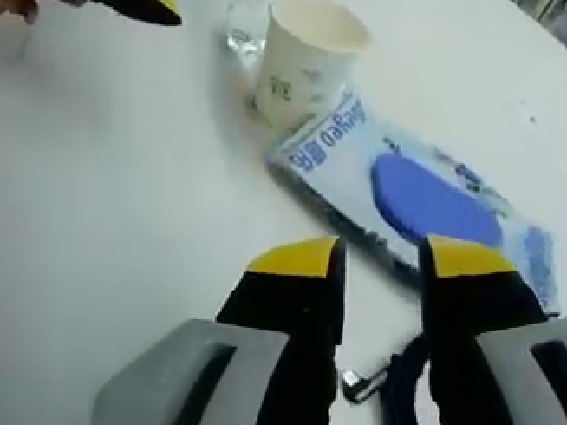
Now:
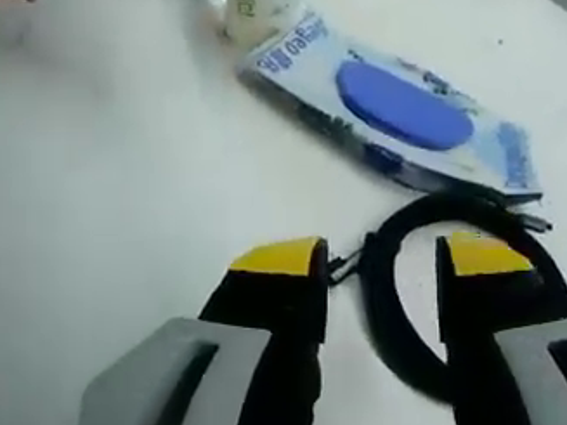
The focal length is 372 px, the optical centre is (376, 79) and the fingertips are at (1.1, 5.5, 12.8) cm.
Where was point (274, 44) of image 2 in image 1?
[309, 133]
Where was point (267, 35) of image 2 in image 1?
[302, 120]
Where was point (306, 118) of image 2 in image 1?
[337, 224]
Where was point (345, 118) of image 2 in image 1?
[379, 232]
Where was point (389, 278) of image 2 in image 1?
[410, 402]
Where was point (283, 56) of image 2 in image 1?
[317, 149]
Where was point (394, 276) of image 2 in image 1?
[414, 400]
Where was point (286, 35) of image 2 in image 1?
[323, 123]
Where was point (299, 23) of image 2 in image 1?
[336, 108]
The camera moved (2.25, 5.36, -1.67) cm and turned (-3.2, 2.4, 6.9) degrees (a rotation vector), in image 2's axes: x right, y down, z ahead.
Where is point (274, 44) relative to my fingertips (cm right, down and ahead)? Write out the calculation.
Match in image 1: (309, 133)
Lens distortion: small
Corrected for the turn = (309, 133) rotated by (3.2, -2.4, -6.9) degrees = (299, 121)
Shift in y = 121 - 44 = 77 px
Pixels from centre = 121 - 79 = 42 px
Depth = (focal length * move down - pixels from centre * move ahead) / shift = (372 * 5.36 - 42 * (-1.67)) / 77 = (1993.92 - (-70.14)) / 77 = 2064.06 / 77 = 26.8 cm
Right of the camera ~ -7.6 cm
Down from the camera ~ -2.6 cm
From the fingertips = (right, down, depth) - fingertips = (-7.6, -2.6, 26.8) - (1.1, 5.5, 12.8) = (-8.7, -8.1, 14.0) cm
Between the fingers? no
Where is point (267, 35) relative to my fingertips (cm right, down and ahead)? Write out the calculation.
Match in image 1: (302, 120)
Lens distortion: small
Corrected for the turn = (302, 120) rotated by (3.2, -2.4, -6.9) degrees = (290, 109)
Shift in y = 109 - 35 = 74 px
Pixels from centre = 109 - 79 = 30 px
Depth = (focal length * move down - pixels from centre * move ahead) / shift = (372 * 5.36 - 30 * (-1.67)) / 74 = (1993.92 - (-50.1)) / 74 = 2044.02 / 74 = 27.6 cm
Right of the camera ~ -8.4 cm
Down from the camera ~ -3.4 cm
From the fingertips = (right, down, depth) - fingertips = (-8.4, -3.4, 27.6) - (1.1, 5.5, 12.8) = (-9.5, -8.9, 14.8) cm
Between the fingers? no
